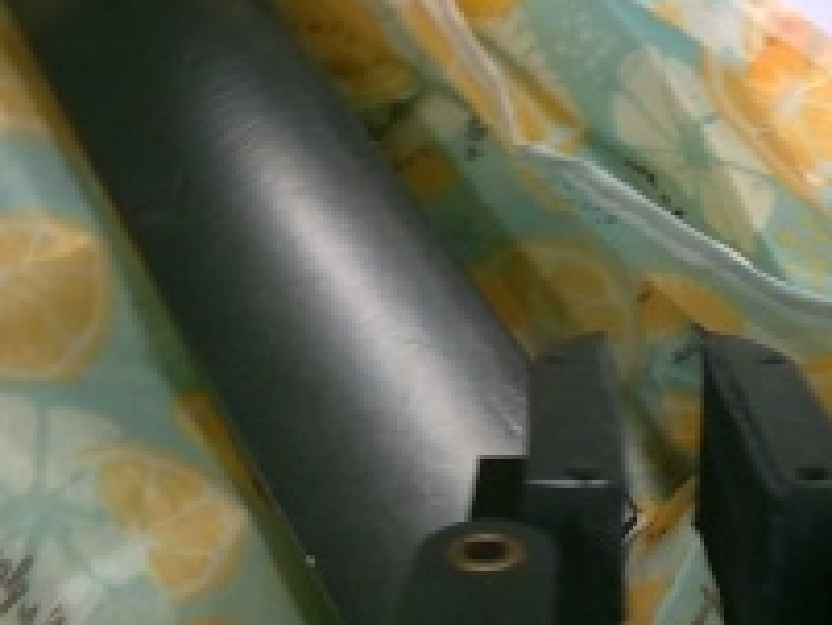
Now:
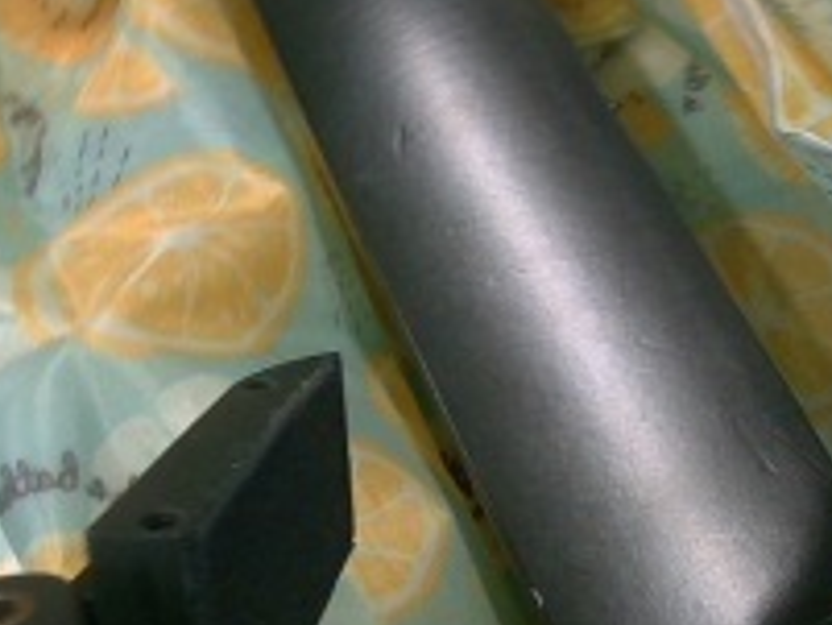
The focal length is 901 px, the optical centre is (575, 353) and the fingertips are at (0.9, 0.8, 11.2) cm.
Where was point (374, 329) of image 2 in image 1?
[186, 370]
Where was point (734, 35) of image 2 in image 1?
[470, 76]
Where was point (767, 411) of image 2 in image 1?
[512, 383]
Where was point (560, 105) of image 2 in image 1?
[325, 144]
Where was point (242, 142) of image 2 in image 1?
[48, 202]
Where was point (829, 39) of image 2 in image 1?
[552, 82]
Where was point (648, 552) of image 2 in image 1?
[408, 512]
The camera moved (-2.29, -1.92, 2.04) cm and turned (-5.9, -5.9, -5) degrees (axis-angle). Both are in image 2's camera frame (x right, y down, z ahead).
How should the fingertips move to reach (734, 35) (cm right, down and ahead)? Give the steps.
In image 1: (470, 76)
Lens distortion: small
Without the rotation = (470, 76) rotated by (5.9, 5.9, 5) degrees = (590, -32)
Parallax in x = 590 − 734 = -144 px
Pixels from centre = 590 − 575 = 15 px
Depth = (focal length × move right − pixels from centre × move ahead) ÷ parallax = (901 × (-2.29) − 15 × 2.04) ÷ (-144) = (-2063.29 − 30.6) ÷ (-144) = -2093.89 ÷ (-144) = 14.5 cm
Right of the camera = (x − centre x) × depth ÷ focal length = (734 − 575) × 14.5 ÷ 901 = 2.6 cm
Down from the camera = (y − centre y) × depth ÷ focal length = (35 − 353) × 14.5 ÷ 901 = -5.1 cm
Offset = (right, down, depth) − fingertips = (2.6, -5.1, 14.5) − (0.9, 0.8, 11.2) = (1.7, -5.9, 3.3) cm
Between the fingers? no
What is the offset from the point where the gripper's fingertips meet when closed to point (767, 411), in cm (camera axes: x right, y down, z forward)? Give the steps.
In image 1: (512, 383)
Lens distortion: small
Without the rotation = (512, 383) rotated by (5.9, 5.9, 5) degrees = (607, 289)
Parallax in x = 607 − 767 = -160 px
Pixels from centre = 607 − 575 = 32 px
Depth = (focal length × move right − pixels from centre × move ahead) ÷ parallax = (901 × (-2.29) − 32 × 2.04) ÷ (-160) = (-2063.29 − 65.28) ÷ (-160) = -2128.57 ÷ (-160) = 13.3 cm
Right of the camera = (x − centre x) × depth ÷ focal length = (767 − 575) × 13.3 ÷ 901 = 2.8 cm
Down from the camera = (y − centre y) × depth ÷ focal length = (411 − 353) × 13.3 ÷ 901 = 0.9 cm
Offset = (right, down, depth) − fingertips = (2.8, 0.9, 13.3) − (0.9, 0.8, 11.2) = (1.9, 0.1, 2.1) cm
Between the fingers? no
